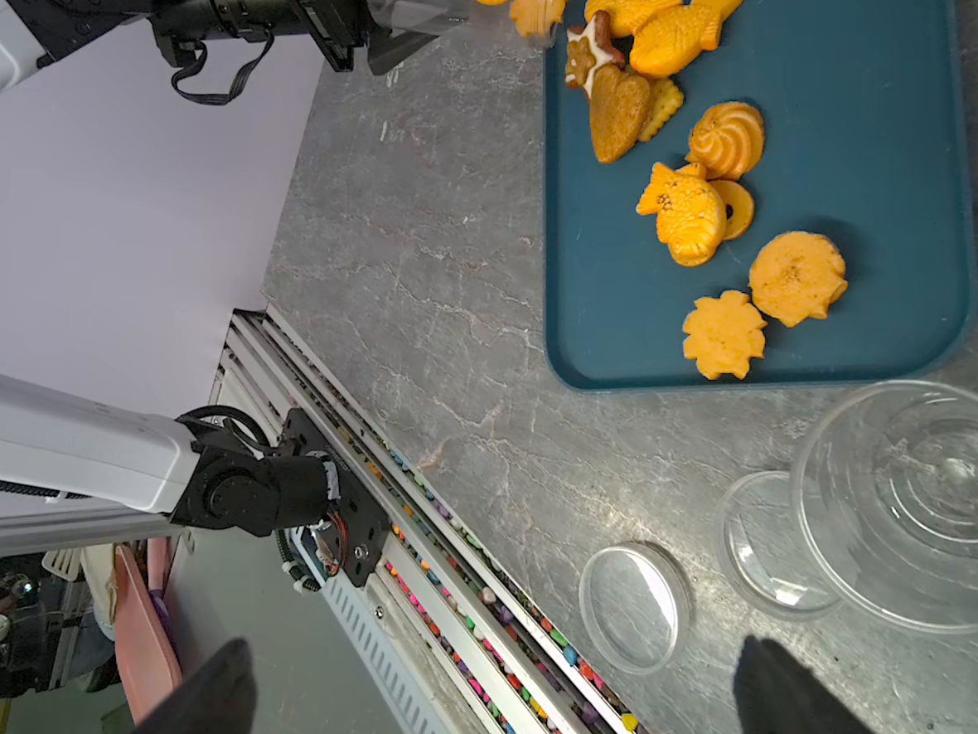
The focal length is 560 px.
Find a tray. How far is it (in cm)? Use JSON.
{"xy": [840, 43], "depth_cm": 27.6}
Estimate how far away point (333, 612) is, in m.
0.534
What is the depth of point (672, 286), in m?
0.325
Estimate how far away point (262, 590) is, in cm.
63.3
